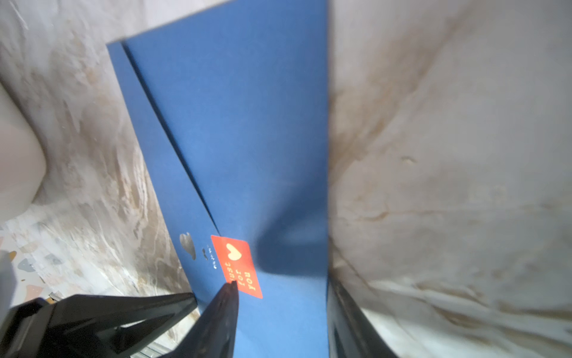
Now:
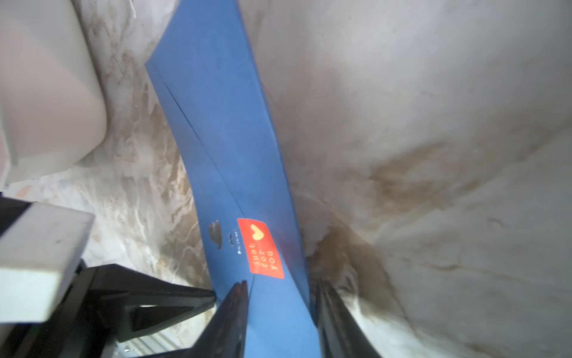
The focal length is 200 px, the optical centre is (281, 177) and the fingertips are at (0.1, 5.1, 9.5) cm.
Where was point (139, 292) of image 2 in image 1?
[107, 316]
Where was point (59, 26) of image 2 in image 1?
out of view
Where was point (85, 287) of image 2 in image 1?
[43, 327]
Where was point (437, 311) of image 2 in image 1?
[381, 260]
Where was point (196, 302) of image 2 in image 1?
[174, 308]
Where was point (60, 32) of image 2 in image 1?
out of view
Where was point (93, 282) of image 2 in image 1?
[52, 319]
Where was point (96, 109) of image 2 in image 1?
[27, 141]
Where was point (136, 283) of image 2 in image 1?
[102, 308]
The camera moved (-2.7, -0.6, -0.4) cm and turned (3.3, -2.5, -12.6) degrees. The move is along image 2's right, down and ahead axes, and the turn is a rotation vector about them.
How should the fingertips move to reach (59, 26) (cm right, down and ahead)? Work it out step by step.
Same point in image 1: out of view, so can't triangulate
Estimated depth ≈ 16.0 cm
Right of the camera ≈ -17.9 cm
Down from the camera ≈ -11.2 cm
Offset = (right, down, depth) - fingertips = (-17.9, -11.2, 16.0) - (0.1, 5.1, 9.5) = (-18.0, -16.3, 6.5) cm
Between the fingers? no
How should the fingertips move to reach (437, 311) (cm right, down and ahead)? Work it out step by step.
Same point in image 1: (381, 260)
Lens distortion: small
Corrected for the turn = (381, 260) rotated by (-3.3, 2.5, 12.6) degrees = (372, 298)
Parallax in x = 372 - 437 = -65 px
Pixels from centre = 372 - 281 = 91 px
Depth = (focal length × move right - pixels from centre × move ahead) / parallax = (200 × (-2.7) - 91 × (-0.4)) / (-65) = (-540 - (-36.4)) / (-65) = -503.6 / (-65) = 7.7 cm
Right of the camera ≈ 6.1 cm
Down from the camera ≈ 4.8 cm
Offset = (right, down, depth) - fingertips = (6.1, 4.8, 7.7) - (0.1, 5.1, 9.5) = (6.0, -0.3, -1.8) cm
Between the fingers? no
